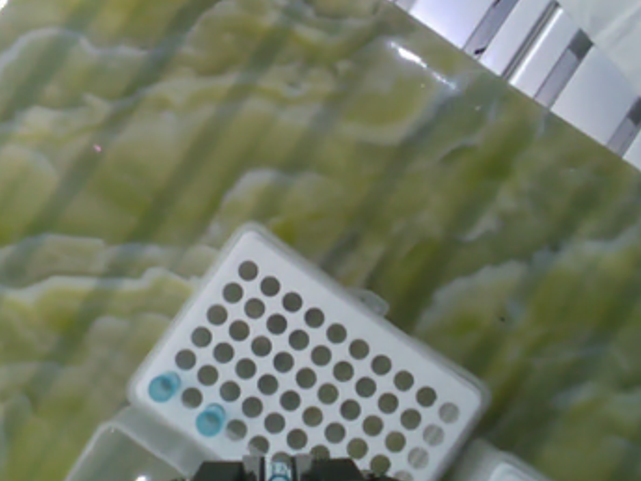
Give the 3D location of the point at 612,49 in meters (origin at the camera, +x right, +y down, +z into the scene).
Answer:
(0.131, -0.085, 0.377)

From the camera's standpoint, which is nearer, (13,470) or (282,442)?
(282,442)

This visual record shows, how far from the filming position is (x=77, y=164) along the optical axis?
36.0 cm

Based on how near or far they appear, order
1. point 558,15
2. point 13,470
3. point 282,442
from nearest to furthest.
point 282,442 → point 13,470 → point 558,15

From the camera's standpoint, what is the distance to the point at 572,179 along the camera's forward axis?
1.221ft

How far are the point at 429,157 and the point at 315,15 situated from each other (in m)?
0.082

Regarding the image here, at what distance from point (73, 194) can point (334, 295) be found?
131mm

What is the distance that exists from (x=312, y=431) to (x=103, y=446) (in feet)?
0.337

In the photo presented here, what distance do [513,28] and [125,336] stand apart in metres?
0.222

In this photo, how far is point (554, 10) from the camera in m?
0.377

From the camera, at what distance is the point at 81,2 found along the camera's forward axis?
36.4cm

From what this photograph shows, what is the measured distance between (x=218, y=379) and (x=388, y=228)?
0.354 feet

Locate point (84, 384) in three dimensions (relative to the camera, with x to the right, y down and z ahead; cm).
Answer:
(-10.4, 6.5, 35.4)

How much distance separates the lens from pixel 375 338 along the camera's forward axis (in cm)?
31.2

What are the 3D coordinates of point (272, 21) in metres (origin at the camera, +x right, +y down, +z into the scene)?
(-0.022, -0.097, 0.368)

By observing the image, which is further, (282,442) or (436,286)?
(436,286)

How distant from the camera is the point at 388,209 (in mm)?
366

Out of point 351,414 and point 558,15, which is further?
point 558,15

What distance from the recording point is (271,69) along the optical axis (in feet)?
1.204

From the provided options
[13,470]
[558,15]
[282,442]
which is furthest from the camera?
[558,15]

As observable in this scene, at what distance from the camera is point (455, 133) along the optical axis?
37.0 centimetres

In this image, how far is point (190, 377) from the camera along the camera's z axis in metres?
0.306

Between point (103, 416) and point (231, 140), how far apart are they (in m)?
0.134
